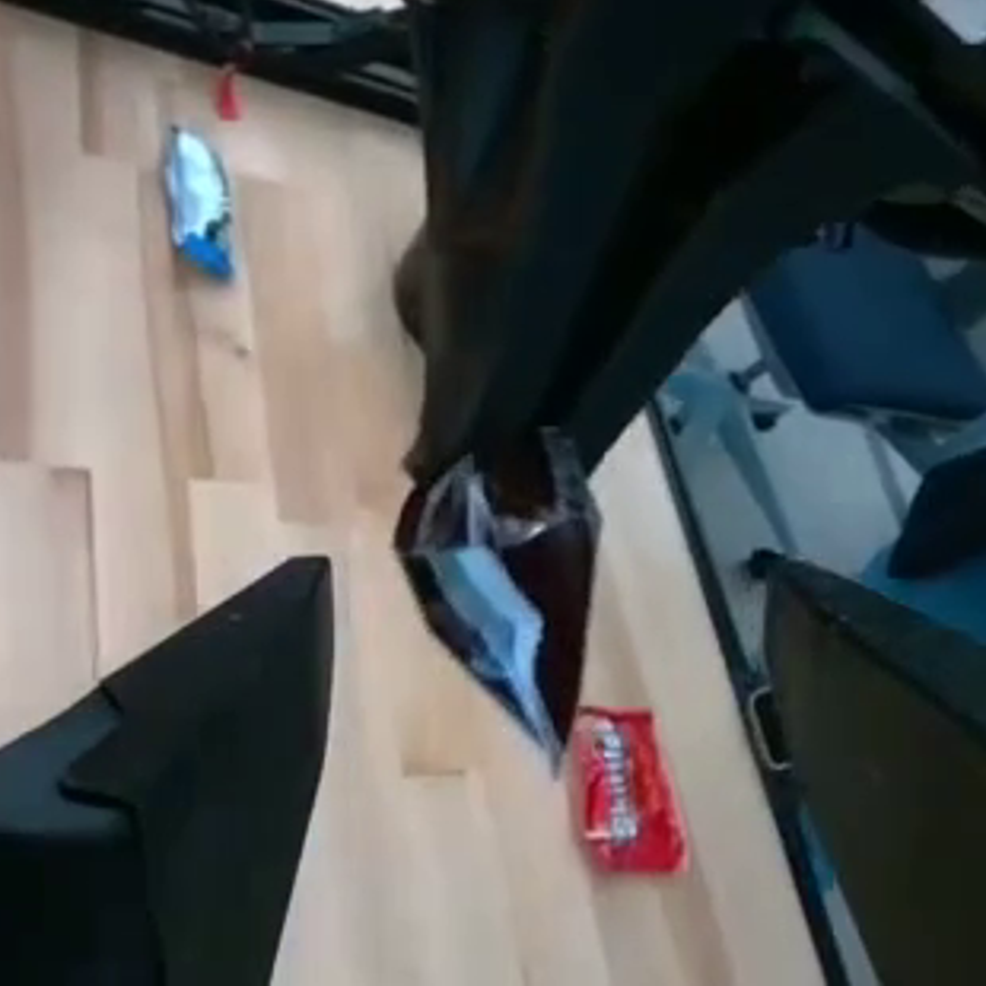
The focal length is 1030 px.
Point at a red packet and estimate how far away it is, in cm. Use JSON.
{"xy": [631, 828], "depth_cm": 49.6}
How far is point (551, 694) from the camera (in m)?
0.11
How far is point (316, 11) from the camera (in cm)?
66.5
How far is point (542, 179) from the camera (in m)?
0.13
